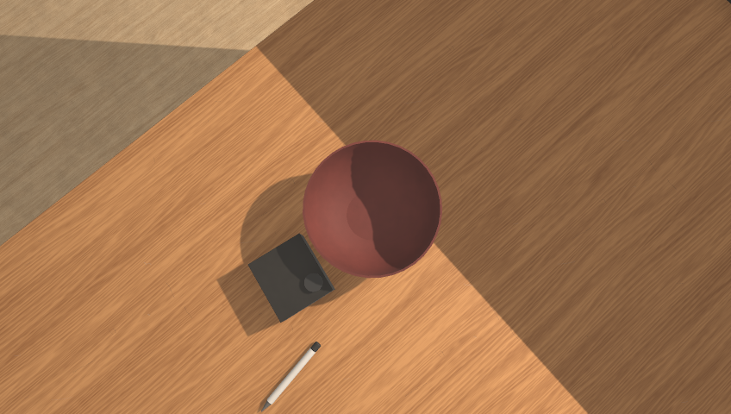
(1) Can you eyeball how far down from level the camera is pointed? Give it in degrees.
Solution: 80 deg
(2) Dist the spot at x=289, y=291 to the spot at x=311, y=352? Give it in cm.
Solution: 10.1 cm
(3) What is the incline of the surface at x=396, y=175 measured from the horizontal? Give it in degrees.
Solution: 48 deg
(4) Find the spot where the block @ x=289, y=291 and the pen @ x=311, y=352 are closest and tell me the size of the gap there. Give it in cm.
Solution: 5.1 cm
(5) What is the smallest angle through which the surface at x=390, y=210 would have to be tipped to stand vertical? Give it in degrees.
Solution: 90 deg
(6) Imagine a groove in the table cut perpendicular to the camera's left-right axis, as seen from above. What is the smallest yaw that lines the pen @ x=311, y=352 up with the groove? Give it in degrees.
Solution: 42 deg
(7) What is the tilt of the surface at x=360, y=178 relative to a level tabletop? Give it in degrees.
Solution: 38 deg
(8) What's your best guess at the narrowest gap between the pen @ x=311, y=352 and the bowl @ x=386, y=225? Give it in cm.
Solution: 12.7 cm
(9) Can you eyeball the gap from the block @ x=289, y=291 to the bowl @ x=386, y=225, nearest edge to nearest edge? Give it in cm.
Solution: 2.0 cm
